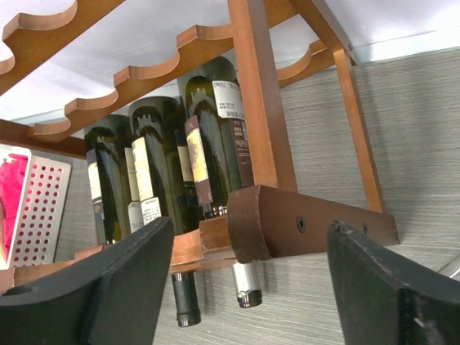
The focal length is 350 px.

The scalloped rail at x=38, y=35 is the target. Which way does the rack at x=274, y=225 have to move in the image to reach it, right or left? Left
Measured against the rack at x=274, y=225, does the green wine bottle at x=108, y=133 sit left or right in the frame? Left
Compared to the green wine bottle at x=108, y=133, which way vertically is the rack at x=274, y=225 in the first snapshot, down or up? Down
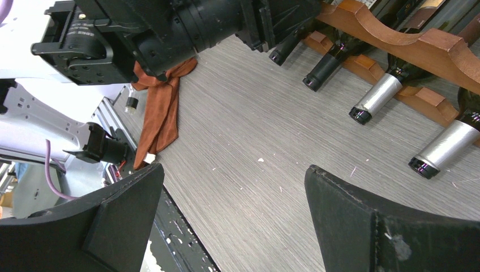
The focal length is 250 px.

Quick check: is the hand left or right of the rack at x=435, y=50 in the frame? Left
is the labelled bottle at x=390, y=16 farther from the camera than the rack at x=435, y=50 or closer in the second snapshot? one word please Farther
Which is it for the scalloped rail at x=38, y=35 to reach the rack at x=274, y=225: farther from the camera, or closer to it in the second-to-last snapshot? Closer
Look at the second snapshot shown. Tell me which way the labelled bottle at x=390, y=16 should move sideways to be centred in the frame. Left
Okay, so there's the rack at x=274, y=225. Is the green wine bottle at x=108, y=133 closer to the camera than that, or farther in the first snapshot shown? Farther
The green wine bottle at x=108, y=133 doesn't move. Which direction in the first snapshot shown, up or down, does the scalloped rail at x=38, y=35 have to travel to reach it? Down
